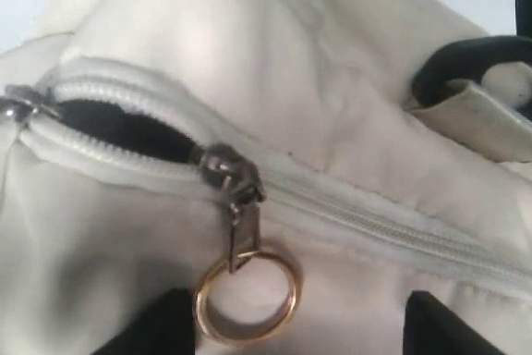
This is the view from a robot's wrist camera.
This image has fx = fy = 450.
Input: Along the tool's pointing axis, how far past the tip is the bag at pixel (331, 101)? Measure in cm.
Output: 2.7 cm
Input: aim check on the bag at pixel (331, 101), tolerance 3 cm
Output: no
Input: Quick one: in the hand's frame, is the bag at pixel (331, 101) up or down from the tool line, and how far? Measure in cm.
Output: 5.3 cm up
